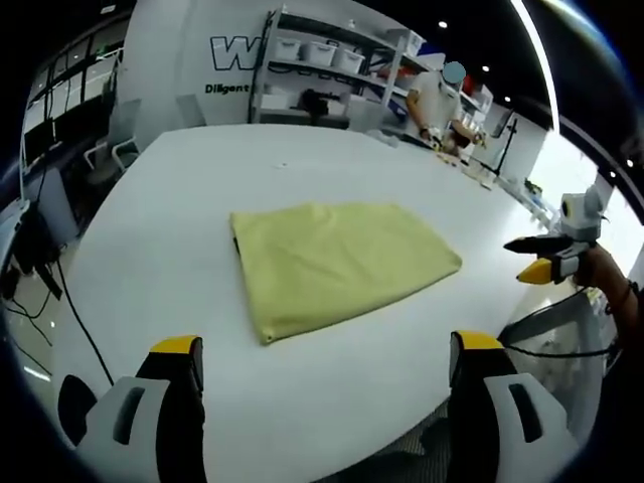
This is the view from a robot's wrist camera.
distance from camera to the spot at pixel (221, 393)?
~0.140 m
0.1 m — is the spot at pixel (146, 260) closer than that to the camera?
no
Of the spot at pixel (462, 338) and the person at (438, 101), which is a longer way from the camera?
the person at (438, 101)
Depth order question: does the spot at pixel (450, 100) come after the spot at pixel (406, 287) going away from the camera?
yes
Depth estimate for the spot at pixel (377, 84), please.
~1.949 m
How far from the camera would you say the spot at pixel (332, 159) is?
~0.653 m
